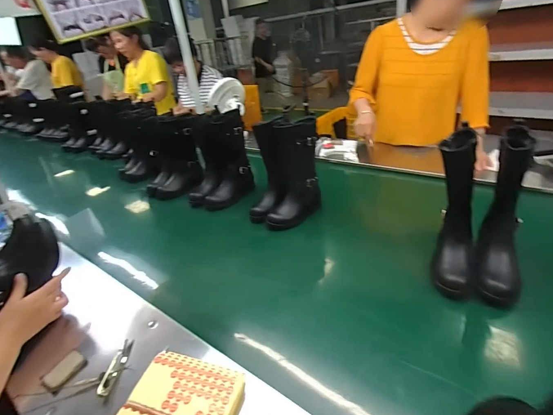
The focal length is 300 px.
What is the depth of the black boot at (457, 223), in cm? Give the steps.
Edges: (464, 124), (452, 299)
Actual size parallel to the image plane ≈ 36.2 cm
Size in pixels = √((464 − 452)² + (299 − 124)²) = 175 px
Depth = focal length × actual size / size in pixels = 300 × 36.2 / 175 = 62.1 cm
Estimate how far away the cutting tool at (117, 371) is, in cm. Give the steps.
Edges: (132, 339), (99, 396)
Actual size parallel to the image plane ≈ 11.7 cm
Size in pixels = √((132 − 99)² + (396 − 339)²) = 66 px
Depth = focal length × actual size / size in pixels = 300 × 11.7 / 66 = 53.2 cm
